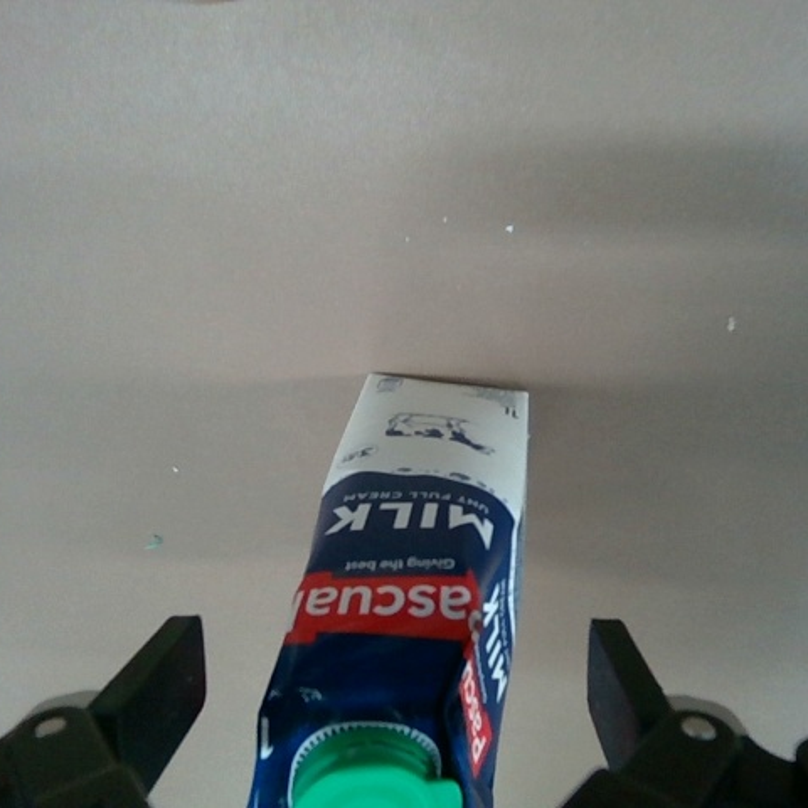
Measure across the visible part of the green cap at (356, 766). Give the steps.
Actual span ≈ 2.9 cm
Endpoints: (297, 766), (436, 766)
Span in the image = 436 − 297 = 139 px
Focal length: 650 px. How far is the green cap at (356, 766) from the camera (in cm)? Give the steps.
Depth = focal length × actual span / span in the image = 650 × 2.9 / 139 = 13.6 cm
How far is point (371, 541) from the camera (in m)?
0.17
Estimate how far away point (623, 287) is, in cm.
27.6
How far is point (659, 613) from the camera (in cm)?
34.2
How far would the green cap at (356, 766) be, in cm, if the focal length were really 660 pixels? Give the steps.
Depth = focal length × actual span / span in the image = 660 × 2.9 / 139 = 13.8 cm
